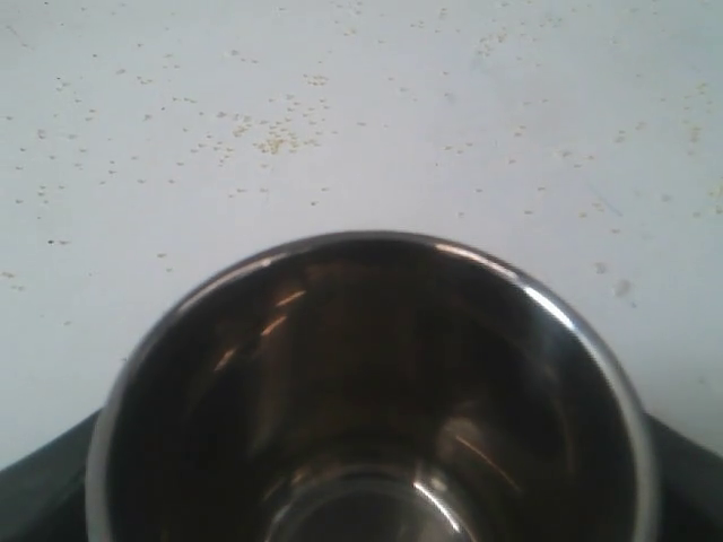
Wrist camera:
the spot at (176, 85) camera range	10 inches
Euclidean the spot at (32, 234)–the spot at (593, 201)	8 inches
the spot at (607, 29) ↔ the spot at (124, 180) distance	9 inches
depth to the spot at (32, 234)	8 inches
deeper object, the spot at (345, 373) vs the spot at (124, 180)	the spot at (124, 180)
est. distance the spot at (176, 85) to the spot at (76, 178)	3 inches
